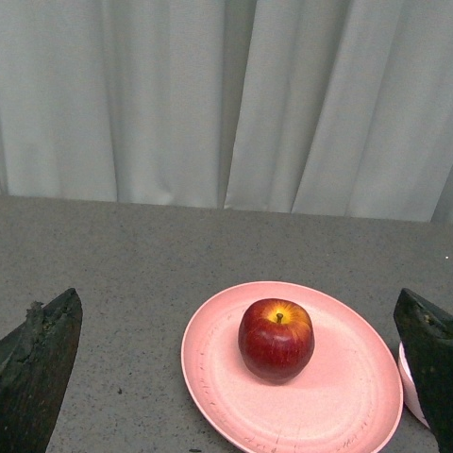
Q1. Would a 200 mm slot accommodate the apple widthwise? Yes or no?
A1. Yes

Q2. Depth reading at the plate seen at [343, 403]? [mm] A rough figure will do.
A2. Close to 378 mm.

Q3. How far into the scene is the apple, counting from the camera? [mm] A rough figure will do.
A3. Maybe 355 mm.

